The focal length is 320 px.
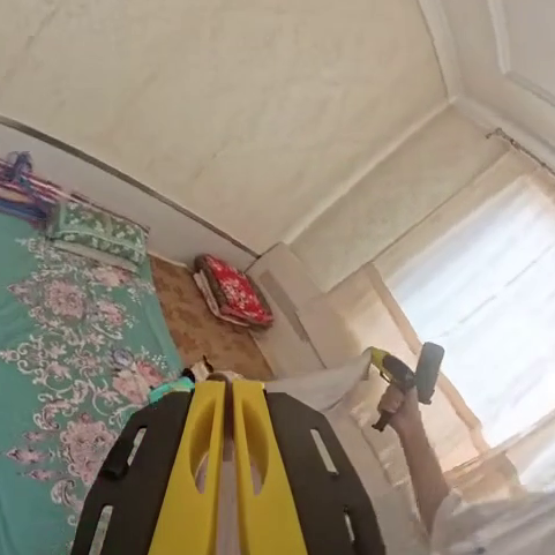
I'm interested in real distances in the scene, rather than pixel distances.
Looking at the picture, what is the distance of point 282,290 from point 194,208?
34.17 inches

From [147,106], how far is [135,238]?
0.689 meters

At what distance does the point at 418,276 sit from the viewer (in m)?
2.145

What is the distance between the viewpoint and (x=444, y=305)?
6.503ft

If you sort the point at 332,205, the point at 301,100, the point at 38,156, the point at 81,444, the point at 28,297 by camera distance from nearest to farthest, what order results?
1. the point at 81,444
2. the point at 28,297
3. the point at 38,156
4. the point at 301,100
5. the point at 332,205

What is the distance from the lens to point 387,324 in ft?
6.797

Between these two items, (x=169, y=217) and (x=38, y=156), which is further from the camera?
(x=169, y=217)

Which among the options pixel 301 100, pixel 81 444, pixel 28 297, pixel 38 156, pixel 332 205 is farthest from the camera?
pixel 332 205

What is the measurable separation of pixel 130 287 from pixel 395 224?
1851 mm

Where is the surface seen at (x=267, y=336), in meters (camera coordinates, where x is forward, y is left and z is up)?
(2.309, 0.073, -0.416)

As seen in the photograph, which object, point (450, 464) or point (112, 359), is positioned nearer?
point (112, 359)

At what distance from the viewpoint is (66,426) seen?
70.2 cm

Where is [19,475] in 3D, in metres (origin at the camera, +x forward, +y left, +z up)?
(0.490, 0.599, -0.411)

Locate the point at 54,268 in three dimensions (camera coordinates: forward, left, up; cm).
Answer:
(119.3, 92.3, 9.6)

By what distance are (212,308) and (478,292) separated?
1.708 m

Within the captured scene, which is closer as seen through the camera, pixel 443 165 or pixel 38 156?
pixel 38 156

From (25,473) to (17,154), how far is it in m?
1.449

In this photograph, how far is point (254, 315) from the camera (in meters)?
2.144

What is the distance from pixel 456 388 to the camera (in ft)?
5.637

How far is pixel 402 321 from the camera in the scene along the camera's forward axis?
2.042 m

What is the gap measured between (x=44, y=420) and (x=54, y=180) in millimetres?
1295

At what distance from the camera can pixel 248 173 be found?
2128 millimetres

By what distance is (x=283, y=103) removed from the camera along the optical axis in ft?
6.220
